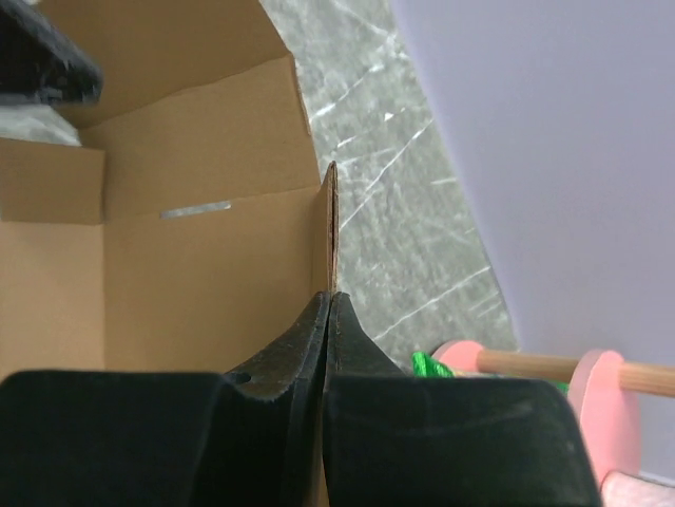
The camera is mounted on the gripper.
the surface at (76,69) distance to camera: 125 mm.
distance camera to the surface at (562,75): 466 mm.
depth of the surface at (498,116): 536 mm.
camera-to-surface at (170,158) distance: 241 mm.
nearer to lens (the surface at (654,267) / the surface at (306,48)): The surface at (306,48).
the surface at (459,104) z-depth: 560 mm.
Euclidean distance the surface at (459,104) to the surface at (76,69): 516 mm.
